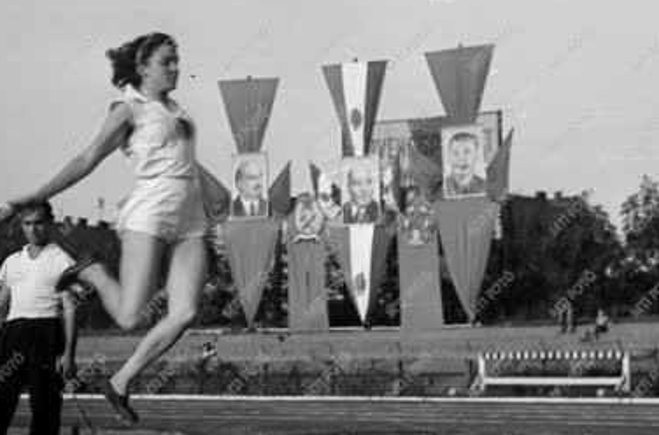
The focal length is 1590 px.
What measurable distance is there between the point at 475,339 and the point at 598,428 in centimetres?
2483

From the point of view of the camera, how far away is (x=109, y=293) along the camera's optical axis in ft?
28.2

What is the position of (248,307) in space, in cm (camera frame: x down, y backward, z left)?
(291, -5130, 263)

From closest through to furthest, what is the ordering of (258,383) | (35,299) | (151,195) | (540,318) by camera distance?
1. (151,195)
2. (35,299)
3. (258,383)
4. (540,318)

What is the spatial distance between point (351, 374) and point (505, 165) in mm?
9079

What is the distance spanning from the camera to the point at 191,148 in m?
8.65

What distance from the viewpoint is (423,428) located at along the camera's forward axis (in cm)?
2198

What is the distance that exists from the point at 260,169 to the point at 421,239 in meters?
5.61

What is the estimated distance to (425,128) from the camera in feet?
211

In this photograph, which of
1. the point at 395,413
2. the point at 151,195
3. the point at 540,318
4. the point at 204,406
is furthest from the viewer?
the point at 540,318

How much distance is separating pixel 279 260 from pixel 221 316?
3.53 meters

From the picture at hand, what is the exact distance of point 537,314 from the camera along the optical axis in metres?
64.5

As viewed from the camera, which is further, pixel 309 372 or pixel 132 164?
pixel 309 372

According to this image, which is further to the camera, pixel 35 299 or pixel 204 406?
pixel 204 406

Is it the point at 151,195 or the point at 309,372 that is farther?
the point at 309,372

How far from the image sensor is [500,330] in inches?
1850

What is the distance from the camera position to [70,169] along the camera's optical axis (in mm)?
8456

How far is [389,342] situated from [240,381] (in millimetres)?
6799

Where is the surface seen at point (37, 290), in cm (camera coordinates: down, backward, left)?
(56, -1228, 225)

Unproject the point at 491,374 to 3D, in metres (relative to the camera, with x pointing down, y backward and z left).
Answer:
(3.87, -39.05, -4.00)

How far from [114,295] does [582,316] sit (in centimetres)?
5381

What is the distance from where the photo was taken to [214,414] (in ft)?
99.0

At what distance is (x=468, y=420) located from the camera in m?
26.1
